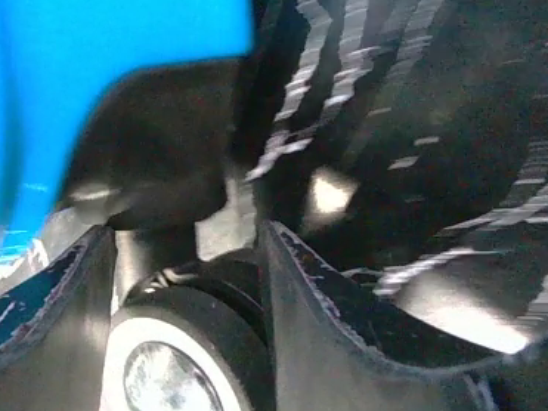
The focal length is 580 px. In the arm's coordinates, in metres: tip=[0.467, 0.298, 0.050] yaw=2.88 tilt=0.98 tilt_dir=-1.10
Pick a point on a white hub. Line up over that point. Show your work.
White hub: pixel (179, 398)
Spot straight below the gripper: (274, 206)
Offset right in the picture ~ 0.009 m, ignoring height (the point only appears left of the landing spot because of the viewpoint)
Offset up in the picture ~ -0.038 m
Picture right, in the arm's axes = (cos(yaw), sin(yaw)) = (cos(2.88), sin(2.88)) = (-0.966, 0.259)
Picture up, in the arm's axes = (-sin(yaw), cos(yaw)) = (-0.259, -0.966)
Move = offset right * picture right + offset up * picture up = 0.009 * (-0.966, 0.259) + (-0.038) * (-0.259, -0.966) = (0.001, 0.039) m
New position = tip + move = (0.467, 0.298) + (0.001, 0.039) = (0.468, 0.337) m
Length of the move = sqrt(0.001**2 + 0.039**2) = 0.039 m
Lined up to begin with (within 0.02 m)? 0.039 >= 0.02, so no
